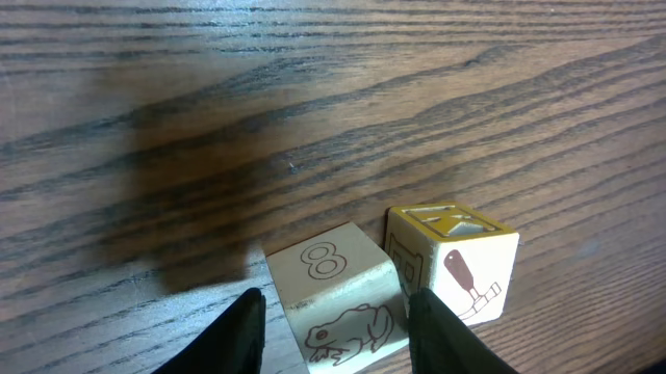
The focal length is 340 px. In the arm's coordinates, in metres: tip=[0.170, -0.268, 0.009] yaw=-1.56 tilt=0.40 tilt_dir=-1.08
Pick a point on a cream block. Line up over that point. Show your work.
Cream block: pixel (332, 296)
Spot straight below the gripper: (330, 307)
Offset right in the picture ≈ -0.002 m
Offset up in the picture ≈ 0.008 m
Picture right, in the arm's axes = (cos(yaw), sin(yaw)) = (cos(-1.56), sin(-1.56)) = (0.011, -1.000)
Picture up, in the arm's axes = (-sin(yaw), cos(yaw)) = (1.000, 0.011)
Move = offset right × picture right + offset up × picture up = -0.002 × (0.011, -1.000) + 0.008 × (1.000, 0.011) = (0.008, 0.002) m
New position = tip + move = (0.170, -0.268) + (0.008, 0.002) = (0.178, -0.266) m
Length of the move = √(0.008² + 0.002²) = 0.008 m
Lined up already (within 0.02 m)? 0.008 < 0.02, so yes
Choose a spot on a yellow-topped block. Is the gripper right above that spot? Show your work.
Yellow-topped block: pixel (454, 259)
Spot straight below the gripper: (330, 307)
Offset right in the picture ≈ 0.033 m
Offset up in the picture ≈ 0.015 m
Picture right, in the arm's axes = (cos(yaw), sin(yaw)) = (cos(-1.56), sin(-1.56)) = (0.011, -1.000)
Picture up, in the arm's axes = (-sin(yaw), cos(yaw)) = (1.000, 0.011)
Move = offset right × picture right + offset up × picture up = 0.033 × (0.011, -1.000) + 0.015 × (1.000, 0.011) = (0.015, -0.033) m
New position = tip + move = (0.170, -0.268) + (0.015, -0.033) = (0.185, -0.301) m
Length of the move = √(0.015² + (-0.033)²) = 0.036 m
Lined up (within 0.02 m)? 0.036 ≥ 0.02, so no
